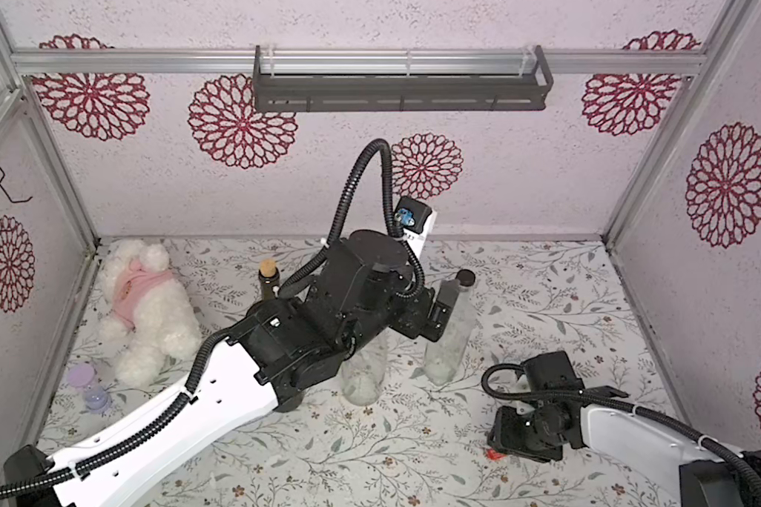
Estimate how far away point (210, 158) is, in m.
1.122
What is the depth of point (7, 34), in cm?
92.0
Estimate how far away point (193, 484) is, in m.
0.887
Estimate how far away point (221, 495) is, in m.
0.880
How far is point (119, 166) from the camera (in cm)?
112.5
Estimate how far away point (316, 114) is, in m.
1.049
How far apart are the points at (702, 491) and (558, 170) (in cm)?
83.3
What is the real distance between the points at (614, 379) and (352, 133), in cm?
67.4
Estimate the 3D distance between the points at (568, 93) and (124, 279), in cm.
89.9
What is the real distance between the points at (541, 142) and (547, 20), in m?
0.253
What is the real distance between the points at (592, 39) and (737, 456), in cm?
73.8
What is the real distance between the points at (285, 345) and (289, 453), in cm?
50.7
